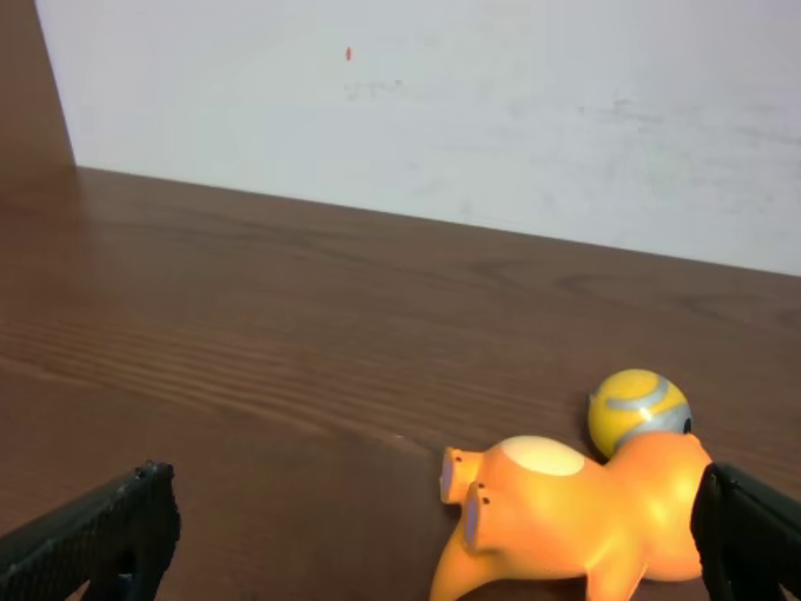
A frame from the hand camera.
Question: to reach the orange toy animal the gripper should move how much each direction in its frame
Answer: 2.2 inches right, 4.1 inches down and 3.5 inches forward, relative to the hand.

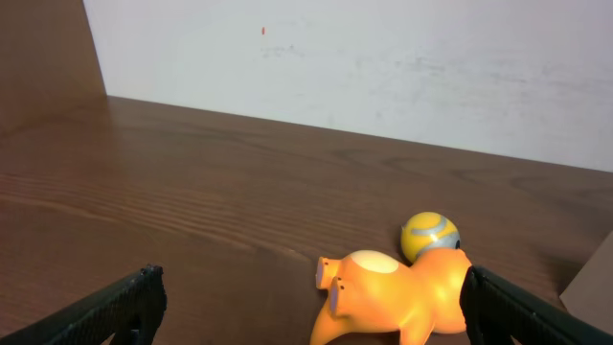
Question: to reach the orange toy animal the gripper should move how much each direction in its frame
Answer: 2.2 inches right, 4.1 inches down and 3.5 inches forward, relative to the hand.

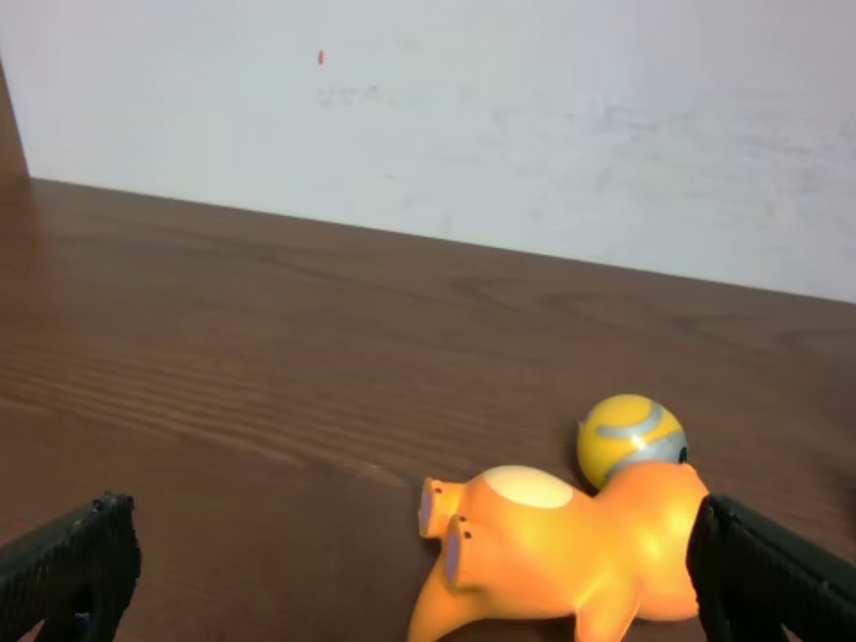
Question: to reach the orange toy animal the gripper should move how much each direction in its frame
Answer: 2.2 inches right, 4.1 inches down and 3.5 inches forward, relative to the hand.

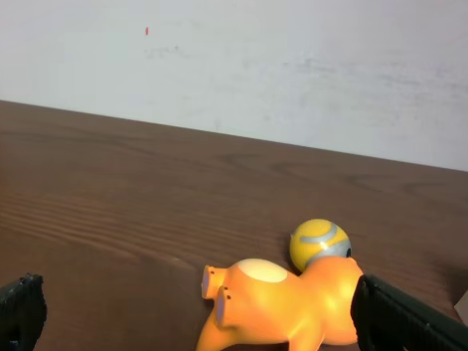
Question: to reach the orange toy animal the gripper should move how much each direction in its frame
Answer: 2.2 inches right, 4.1 inches down and 3.5 inches forward, relative to the hand.

